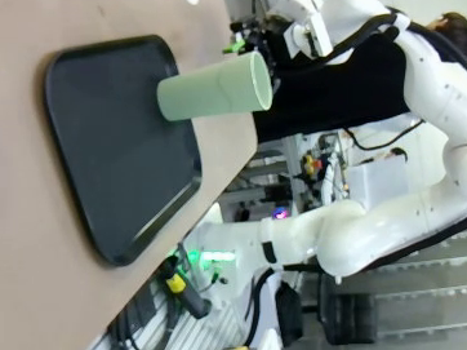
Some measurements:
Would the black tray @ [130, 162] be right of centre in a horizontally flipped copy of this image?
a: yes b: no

a

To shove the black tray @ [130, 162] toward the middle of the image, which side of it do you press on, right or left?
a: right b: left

b

